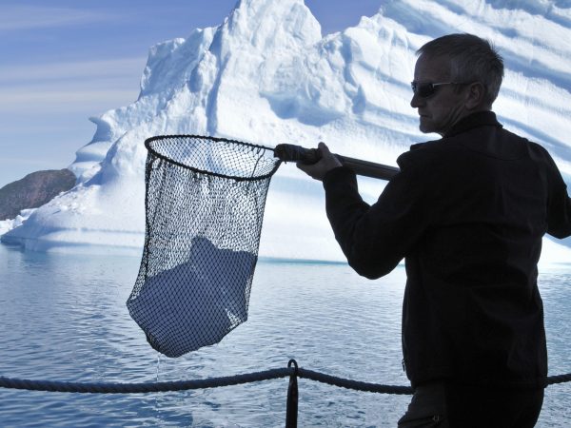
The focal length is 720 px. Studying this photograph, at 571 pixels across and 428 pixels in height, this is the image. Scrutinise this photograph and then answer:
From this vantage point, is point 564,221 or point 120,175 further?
point 120,175

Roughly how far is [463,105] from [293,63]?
25884 millimetres

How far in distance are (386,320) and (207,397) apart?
632 centimetres

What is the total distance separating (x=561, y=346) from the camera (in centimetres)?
1284

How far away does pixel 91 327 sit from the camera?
13.7 meters

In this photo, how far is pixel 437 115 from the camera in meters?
1.21

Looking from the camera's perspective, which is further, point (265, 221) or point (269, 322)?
point (265, 221)

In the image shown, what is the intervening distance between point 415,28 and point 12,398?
2366 centimetres

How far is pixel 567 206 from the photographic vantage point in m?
1.37

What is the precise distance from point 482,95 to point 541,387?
0.48m

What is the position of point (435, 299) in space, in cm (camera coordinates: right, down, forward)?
(23, 13, 109)

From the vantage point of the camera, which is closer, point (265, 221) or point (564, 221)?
point (564, 221)

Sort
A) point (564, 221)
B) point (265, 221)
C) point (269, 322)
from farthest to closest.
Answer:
1. point (265, 221)
2. point (269, 322)
3. point (564, 221)

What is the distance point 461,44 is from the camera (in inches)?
46.1

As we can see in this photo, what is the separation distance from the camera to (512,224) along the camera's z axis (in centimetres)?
110

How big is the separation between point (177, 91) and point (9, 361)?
708 inches

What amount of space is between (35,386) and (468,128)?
4.08 feet

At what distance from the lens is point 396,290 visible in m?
21.4

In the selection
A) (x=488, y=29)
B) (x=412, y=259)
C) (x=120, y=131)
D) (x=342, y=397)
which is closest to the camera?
(x=412, y=259)

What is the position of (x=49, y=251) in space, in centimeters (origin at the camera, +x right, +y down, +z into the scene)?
(-894, 143, 2720)

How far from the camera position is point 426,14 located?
28297 millimetres

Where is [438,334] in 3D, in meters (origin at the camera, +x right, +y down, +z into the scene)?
(0.23, 0.18, 1.09)

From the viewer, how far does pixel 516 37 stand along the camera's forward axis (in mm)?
28406
